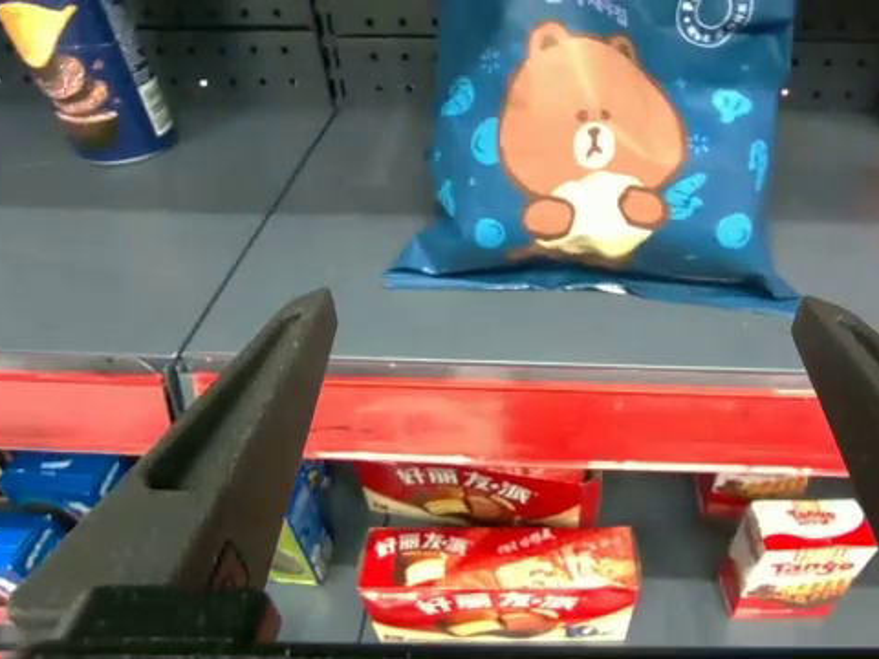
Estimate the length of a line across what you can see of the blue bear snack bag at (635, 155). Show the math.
Actual size: about 14.4 cm
Endpoints: (431, 155), (771, 155)
Apparent size = 771 - 431 = 340 px
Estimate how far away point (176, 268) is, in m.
0.304
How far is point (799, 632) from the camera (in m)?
0.528
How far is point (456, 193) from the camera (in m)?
0.256
